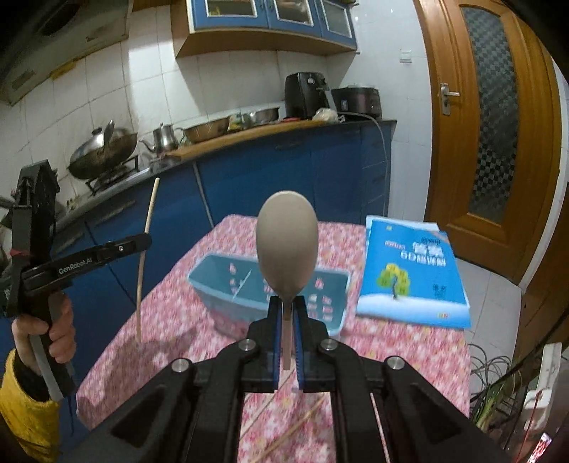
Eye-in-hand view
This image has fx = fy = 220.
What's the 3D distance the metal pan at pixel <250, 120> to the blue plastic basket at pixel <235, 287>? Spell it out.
Ninety-four centimetres.
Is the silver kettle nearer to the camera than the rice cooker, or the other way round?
The silver kettle.
